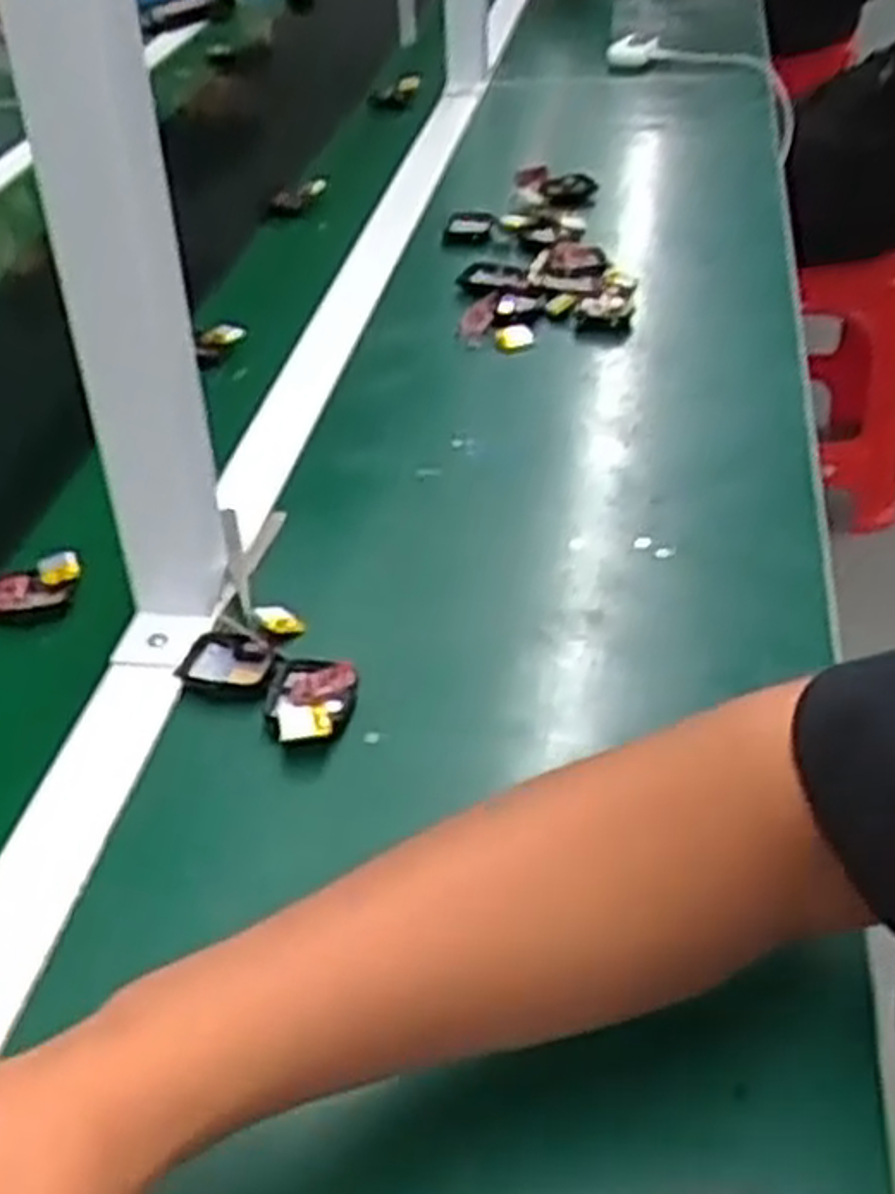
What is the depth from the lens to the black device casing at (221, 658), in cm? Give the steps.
Edges: (184, 659), (273, 671)
Physical span across the view: about 4.4 cm
Apparent span = sqrt((273 - 184)^2 + (671 - 659)^2) = 90 px
Focal length: about 1230 px
Depth = focal length * physical span / apparent span = 1230 * 4.4 / 90 = 60.1 cm
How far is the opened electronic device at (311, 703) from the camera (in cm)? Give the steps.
Edges: (265, 703), (355, 703)
Physical span across the view: about 4.2 cm
Apparent span = 355 - 265 = 90 px
Depth = focal length * physical span / apparent span = 1230 * 4.2 / 90 = 57.4 cm
